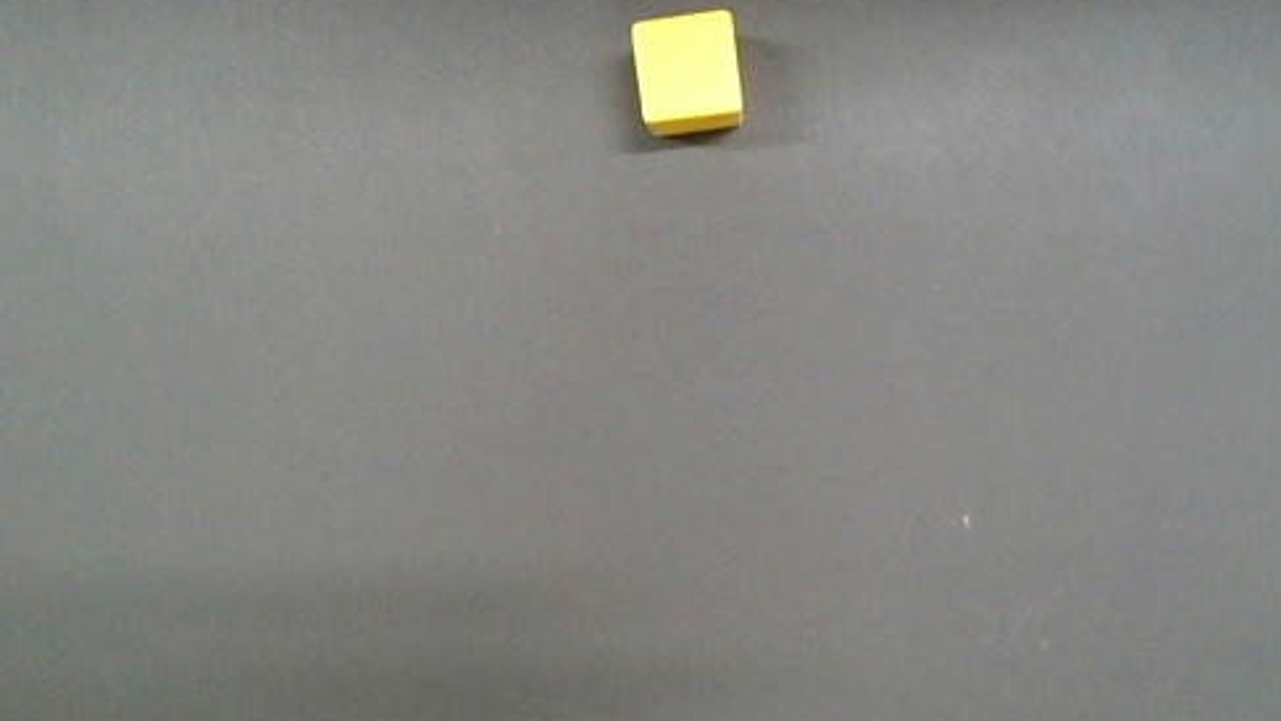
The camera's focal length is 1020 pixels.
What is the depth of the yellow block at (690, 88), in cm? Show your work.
True size ≈ 5.6 cm
Opposite edges: (681, 17), (696, 132)
Size in the image = √((696 − 681)² + (132 − 17)²) = 116 px
Depth = focal length × true size / size in the image = 1020 × 5.6 / 116 = 49.2 cm
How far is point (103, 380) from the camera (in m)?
0.594
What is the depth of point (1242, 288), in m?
0.550
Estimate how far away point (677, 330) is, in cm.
57.1
